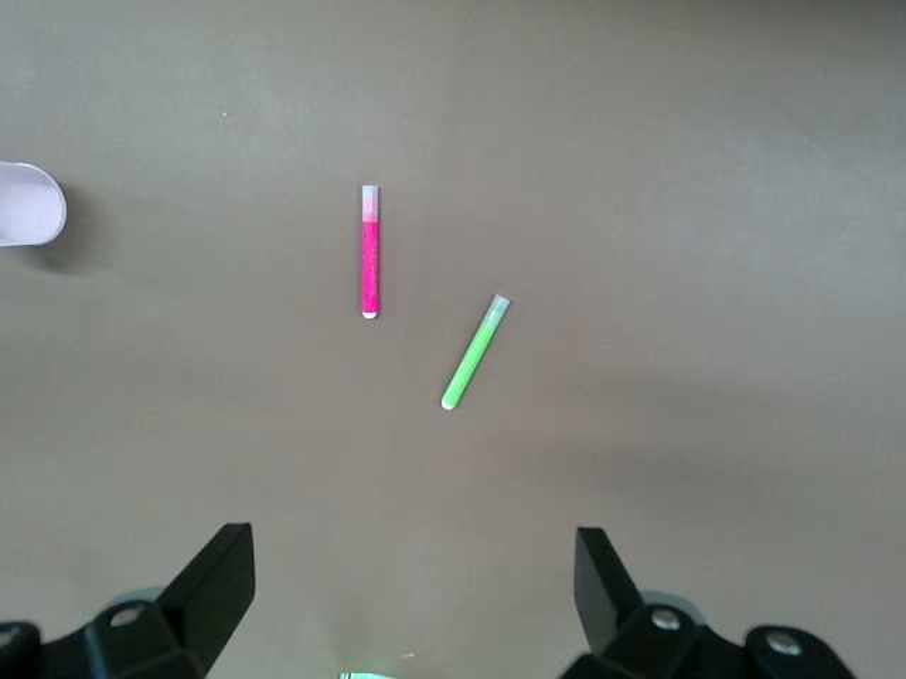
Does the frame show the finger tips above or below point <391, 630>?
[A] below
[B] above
[B]
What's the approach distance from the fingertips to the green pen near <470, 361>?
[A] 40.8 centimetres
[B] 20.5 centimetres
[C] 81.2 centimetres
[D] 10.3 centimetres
[A]
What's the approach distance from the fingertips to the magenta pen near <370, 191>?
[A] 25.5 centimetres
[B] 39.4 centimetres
[B]
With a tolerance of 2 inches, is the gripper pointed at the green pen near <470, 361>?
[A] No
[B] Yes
[B]
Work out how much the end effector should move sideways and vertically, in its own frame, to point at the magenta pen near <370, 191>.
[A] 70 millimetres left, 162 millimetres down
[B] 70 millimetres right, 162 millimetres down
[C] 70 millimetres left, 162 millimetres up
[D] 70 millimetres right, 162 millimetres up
[C]
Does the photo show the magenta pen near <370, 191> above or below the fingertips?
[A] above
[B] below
[A]
